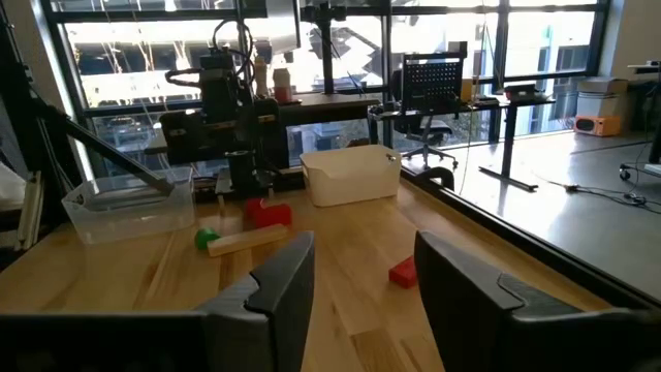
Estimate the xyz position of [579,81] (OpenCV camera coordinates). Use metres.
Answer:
(3.544, -1.547, 4.848)

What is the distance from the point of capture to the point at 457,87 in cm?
256.5

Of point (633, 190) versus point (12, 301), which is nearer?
point (12, 301)

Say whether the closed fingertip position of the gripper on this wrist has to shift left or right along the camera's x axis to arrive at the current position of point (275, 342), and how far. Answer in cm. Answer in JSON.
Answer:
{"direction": "left", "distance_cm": 2.2}

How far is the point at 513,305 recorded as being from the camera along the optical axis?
0.06 m

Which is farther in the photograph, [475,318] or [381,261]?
[381,261]

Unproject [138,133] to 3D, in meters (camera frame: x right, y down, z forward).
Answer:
(-1.937, -0.520, 3.251)

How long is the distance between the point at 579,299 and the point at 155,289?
50.6 centimetres

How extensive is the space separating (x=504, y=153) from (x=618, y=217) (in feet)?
3.81

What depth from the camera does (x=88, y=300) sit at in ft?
1.35

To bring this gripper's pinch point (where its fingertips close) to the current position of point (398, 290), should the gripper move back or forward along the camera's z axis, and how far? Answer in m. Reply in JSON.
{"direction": "forward", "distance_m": 0.291}

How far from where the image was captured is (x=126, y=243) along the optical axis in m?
0.56

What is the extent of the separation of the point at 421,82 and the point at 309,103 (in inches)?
60.68

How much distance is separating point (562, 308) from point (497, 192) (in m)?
3.35

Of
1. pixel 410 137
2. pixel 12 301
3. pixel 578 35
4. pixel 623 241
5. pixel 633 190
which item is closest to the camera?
pixel 12 301

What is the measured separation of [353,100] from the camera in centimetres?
122.7

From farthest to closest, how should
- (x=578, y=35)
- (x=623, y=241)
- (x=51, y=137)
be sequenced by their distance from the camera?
(x=578, y=35)
(x=623, y=241)
(x=51, y=137)

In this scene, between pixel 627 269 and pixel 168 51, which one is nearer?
pixel 627 269

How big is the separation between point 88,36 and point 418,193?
10.768 ft

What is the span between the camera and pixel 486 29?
4026mm

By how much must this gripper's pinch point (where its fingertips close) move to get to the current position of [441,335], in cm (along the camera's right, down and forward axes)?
(1.6, 2.0, -2.3)

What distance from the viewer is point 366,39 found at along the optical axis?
3.60 m

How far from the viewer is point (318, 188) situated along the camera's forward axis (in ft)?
2.14

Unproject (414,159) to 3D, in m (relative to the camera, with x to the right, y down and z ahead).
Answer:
(0.868, -0.307, 3.759)

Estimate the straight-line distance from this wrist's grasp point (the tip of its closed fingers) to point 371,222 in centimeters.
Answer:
48.3

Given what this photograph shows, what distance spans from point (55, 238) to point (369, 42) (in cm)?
354.6

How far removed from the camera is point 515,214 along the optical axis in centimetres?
261.4
